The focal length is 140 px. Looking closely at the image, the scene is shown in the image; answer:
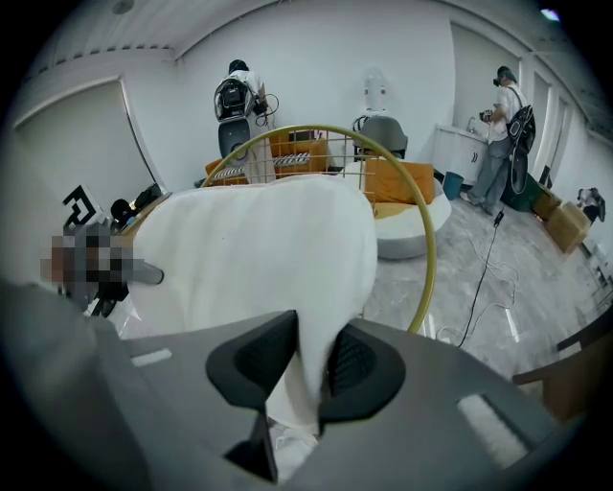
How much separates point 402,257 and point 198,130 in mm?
3502

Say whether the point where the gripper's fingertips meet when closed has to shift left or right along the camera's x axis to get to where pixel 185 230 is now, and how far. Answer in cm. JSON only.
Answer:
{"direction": "left", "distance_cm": 19.2}

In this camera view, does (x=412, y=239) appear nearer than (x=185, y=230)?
No

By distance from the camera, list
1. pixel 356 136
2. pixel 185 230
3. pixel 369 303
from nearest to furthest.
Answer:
pixel 185 230 < pixel 356 136 < pixel 369 303

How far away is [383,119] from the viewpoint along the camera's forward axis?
31.18 inches

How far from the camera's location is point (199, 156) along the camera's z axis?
2099 millimetres

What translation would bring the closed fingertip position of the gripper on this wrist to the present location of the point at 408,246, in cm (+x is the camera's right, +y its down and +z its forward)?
(57.9, -2.3, 61.4)

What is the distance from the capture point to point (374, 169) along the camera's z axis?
3.240 ft

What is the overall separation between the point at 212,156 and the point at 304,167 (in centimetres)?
212.0

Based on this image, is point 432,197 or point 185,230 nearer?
point 185,230

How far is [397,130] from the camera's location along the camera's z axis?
835mm

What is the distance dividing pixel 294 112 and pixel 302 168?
94.0 cm

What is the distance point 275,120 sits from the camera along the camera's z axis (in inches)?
66.21

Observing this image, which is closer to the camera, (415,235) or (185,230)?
(185,230)

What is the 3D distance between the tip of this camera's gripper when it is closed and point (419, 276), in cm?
92.1

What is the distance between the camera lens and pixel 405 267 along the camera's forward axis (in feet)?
2.563

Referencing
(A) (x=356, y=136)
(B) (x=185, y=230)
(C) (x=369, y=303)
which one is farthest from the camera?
(C) (x=369, y=303)

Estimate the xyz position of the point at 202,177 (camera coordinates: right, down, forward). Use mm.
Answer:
(-2031, -1235, 2296)

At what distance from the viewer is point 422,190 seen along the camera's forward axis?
788mm

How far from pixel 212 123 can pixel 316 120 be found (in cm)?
179.4

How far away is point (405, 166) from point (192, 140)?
3.214 m

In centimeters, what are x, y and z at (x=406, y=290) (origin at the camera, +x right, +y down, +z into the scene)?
(54.8, 26.8, 68.5)

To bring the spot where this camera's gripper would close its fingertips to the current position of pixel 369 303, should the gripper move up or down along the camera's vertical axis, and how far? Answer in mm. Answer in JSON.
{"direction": "down", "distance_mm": 269}

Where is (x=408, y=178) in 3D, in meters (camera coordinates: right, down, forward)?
(0.154, -0.096, 0.184)

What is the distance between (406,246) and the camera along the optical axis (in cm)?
72.3

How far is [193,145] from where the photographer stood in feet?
6.282

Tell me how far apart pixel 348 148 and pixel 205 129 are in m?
2.484
